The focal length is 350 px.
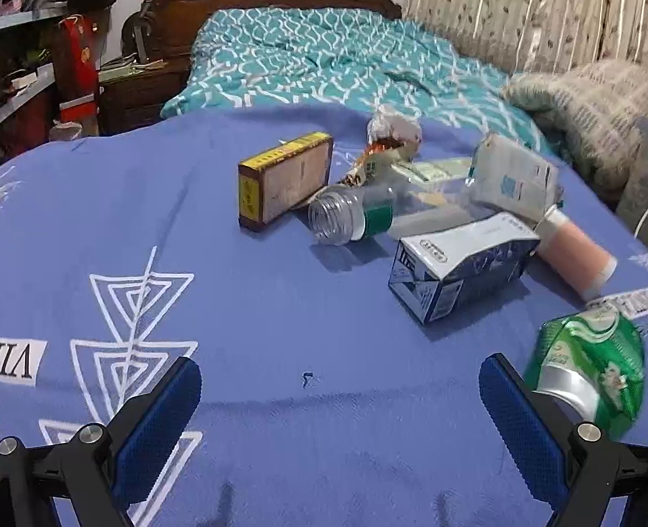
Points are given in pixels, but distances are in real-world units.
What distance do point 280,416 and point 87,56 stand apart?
209.1 centimetres

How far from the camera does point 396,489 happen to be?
0.480ft

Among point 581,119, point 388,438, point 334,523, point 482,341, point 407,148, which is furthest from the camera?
point 581,119

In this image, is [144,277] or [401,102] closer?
[144,277]

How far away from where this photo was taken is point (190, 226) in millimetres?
299

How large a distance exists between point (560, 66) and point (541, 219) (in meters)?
1.464

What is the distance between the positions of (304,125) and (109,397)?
0.480 m

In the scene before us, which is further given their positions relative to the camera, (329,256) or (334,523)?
(329,256)

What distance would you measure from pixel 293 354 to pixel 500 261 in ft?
0.523

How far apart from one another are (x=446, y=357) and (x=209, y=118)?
50.4cm

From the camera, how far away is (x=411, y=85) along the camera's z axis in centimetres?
104.2

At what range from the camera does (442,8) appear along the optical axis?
5.494 feet

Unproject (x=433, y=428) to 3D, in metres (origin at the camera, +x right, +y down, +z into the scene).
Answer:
(0.061, 0.094, 0.174)

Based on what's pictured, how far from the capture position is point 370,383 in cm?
19.6

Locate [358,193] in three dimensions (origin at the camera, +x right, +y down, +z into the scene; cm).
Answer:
(2.7, -5.5, 26.9)

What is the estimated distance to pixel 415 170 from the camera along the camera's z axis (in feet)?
0.941

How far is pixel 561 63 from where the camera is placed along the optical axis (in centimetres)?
109.6

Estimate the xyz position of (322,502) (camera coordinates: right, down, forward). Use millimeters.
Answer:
(-2, 116, 140)

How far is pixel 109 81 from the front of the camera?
1.373 meters

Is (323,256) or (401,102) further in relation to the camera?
(401,102)

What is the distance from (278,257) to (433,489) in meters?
0.201

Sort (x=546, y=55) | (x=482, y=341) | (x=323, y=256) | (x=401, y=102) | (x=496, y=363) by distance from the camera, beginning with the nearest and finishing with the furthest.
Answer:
(x=496, y=363) < (x=482, y=341) < (x=323, y=256) < (x=401, y=102) < (x=546, y=55)

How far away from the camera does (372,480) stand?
150mm
